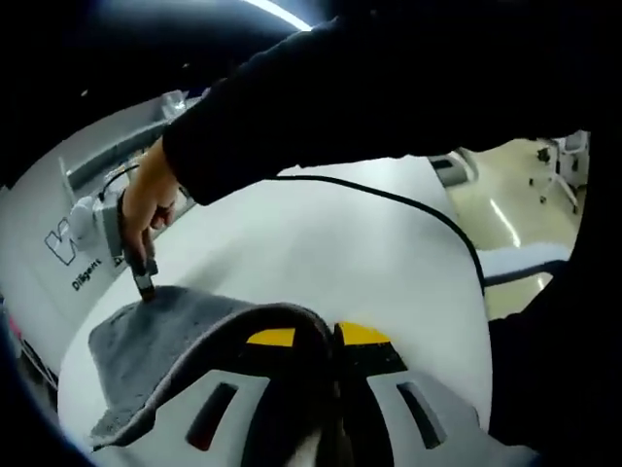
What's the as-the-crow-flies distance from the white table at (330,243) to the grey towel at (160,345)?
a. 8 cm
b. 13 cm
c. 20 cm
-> c
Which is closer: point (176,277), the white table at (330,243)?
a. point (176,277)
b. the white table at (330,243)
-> b
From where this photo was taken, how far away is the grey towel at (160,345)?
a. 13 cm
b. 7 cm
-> a
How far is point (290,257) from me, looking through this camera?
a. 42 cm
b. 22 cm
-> b
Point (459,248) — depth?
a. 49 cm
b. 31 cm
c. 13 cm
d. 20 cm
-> c
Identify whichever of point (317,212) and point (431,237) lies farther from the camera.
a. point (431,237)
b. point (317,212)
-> b
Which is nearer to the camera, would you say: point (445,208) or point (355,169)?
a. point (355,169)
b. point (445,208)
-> b
